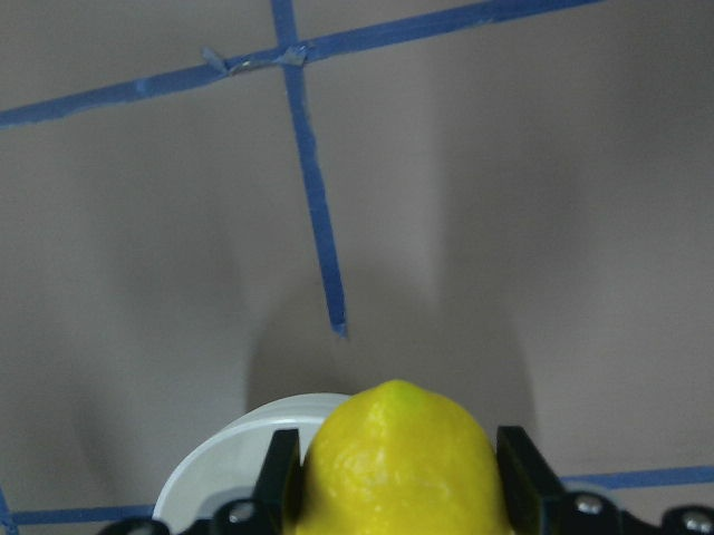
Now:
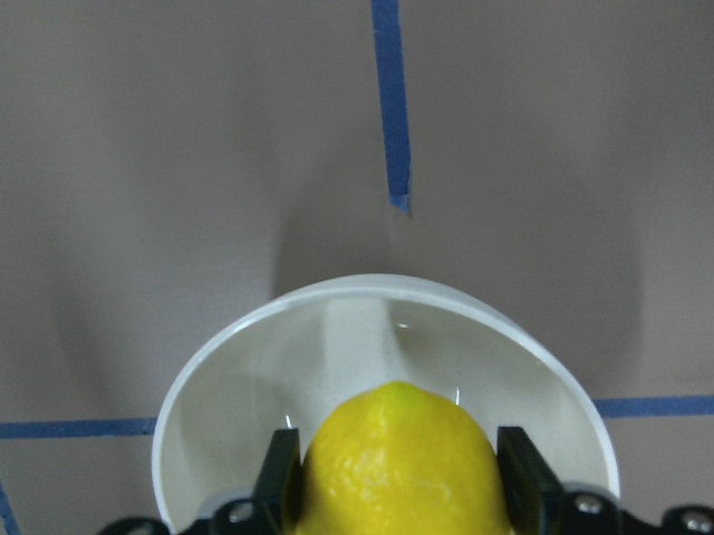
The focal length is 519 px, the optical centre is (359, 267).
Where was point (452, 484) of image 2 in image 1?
moved
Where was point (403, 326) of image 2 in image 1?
hidden
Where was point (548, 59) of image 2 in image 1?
[438, 225]
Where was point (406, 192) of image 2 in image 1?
[343, 322]
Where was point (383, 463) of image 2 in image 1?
moved
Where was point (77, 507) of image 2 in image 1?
out of view
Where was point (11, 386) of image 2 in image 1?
[40, 480]
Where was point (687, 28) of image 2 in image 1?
[538, 200]
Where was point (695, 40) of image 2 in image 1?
[545, 208]
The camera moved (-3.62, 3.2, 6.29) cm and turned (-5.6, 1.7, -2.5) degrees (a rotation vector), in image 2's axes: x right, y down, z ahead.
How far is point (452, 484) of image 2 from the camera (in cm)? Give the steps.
Match in image 1: it moved, so can't triangulate
Estimated depth ~ 12.5 cm
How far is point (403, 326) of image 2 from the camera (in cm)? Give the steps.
Match in image 1: hidden, so can't triangulate
Estimated depth ~ 22.7 cm
